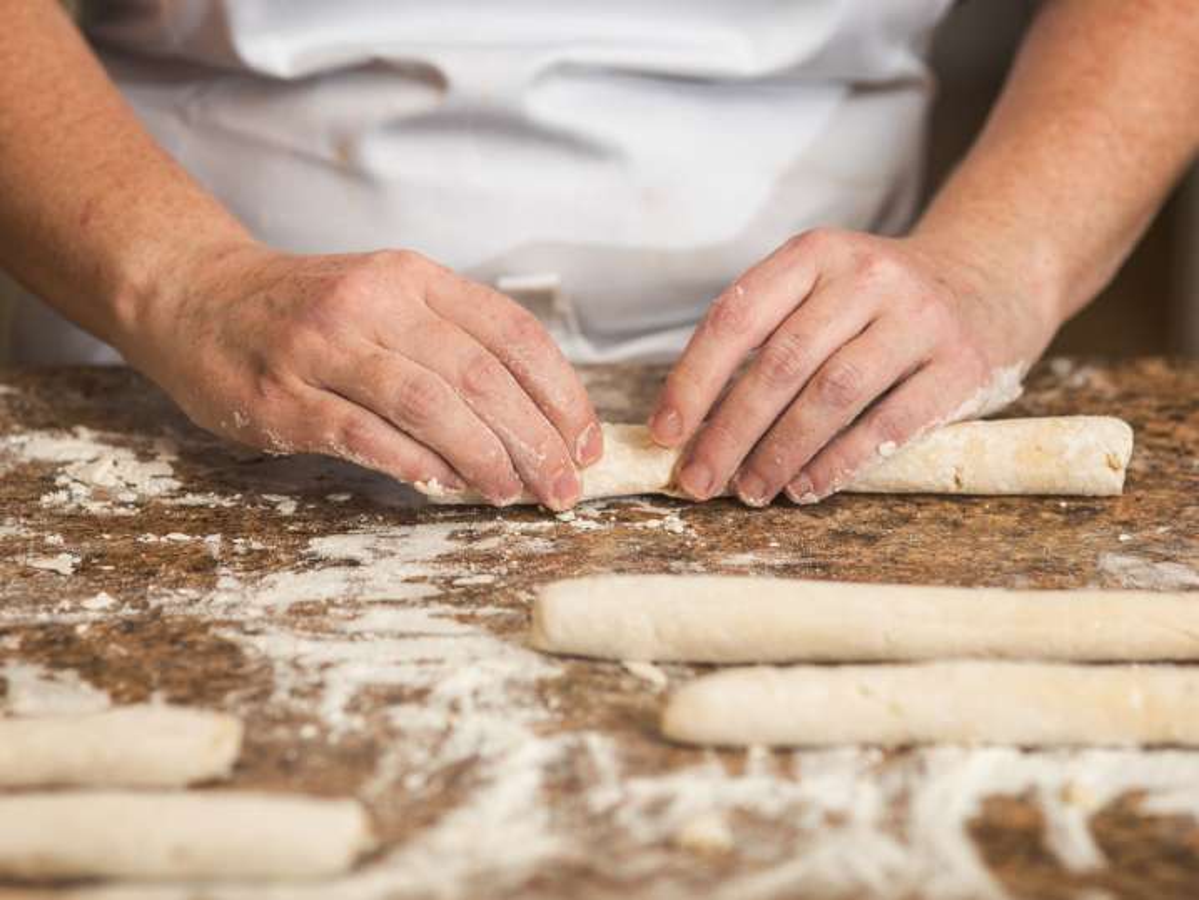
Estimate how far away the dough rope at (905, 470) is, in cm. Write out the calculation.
Edge pixels: (598, 457), (1131, 452)
Real span ≈ 19.3 cm
Span in the image = sqrt((1131 - 598)^2 + (457 - 452)^2) = 533 px
Focal length ≈ 2680 px
Depth = focal length * real span / span in the image = 2680 * 19.3 / 533 = 97.0 cm
